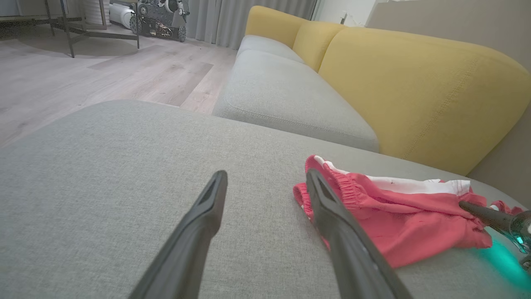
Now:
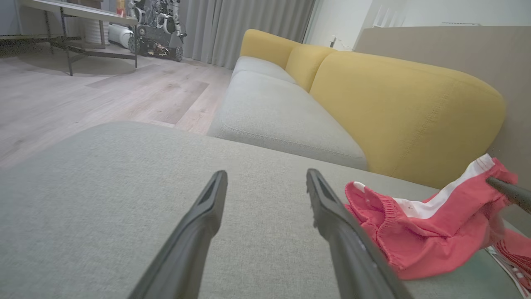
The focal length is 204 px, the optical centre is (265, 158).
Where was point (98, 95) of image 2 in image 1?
[100, 77]
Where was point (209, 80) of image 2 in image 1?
[213, 61]
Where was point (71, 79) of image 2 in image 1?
[73, 61]
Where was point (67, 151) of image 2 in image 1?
[62, 130]
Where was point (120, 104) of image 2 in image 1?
[123, 85]
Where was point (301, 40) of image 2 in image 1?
[309, 17]
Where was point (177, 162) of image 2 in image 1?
[178, 142]
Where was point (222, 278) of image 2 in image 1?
[228, 265]
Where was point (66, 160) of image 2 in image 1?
[61, 139]
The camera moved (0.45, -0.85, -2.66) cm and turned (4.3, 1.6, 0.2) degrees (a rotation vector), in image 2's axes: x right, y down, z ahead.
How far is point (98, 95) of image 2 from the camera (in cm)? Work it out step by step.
In image 1: (100, 77)
Lens distortion: too large to triangulate
Depth by eye: about 129.4 cm
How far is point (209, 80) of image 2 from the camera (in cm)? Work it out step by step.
In image 1: (213, 61)
Lens distortion: small
Without the rotation = (213, 61) rotated by (-4.3, -1.6, -0.2) degrees = (208, 79)
Parallax in x = 208 - 209 = -1 px, too small to triangulate
Depth by eye: about 242.9 cm
